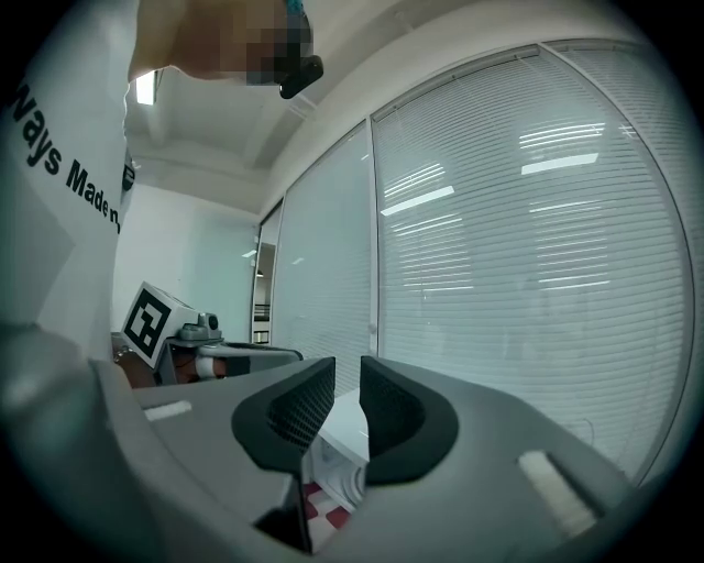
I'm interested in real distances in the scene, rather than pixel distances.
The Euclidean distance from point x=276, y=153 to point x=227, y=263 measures 2.05 meters.
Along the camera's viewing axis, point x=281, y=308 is 1.39 meters out.
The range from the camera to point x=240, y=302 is 2.23 meters.
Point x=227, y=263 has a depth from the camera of 2.12 meters.
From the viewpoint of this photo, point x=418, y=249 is 0.58 meters away.
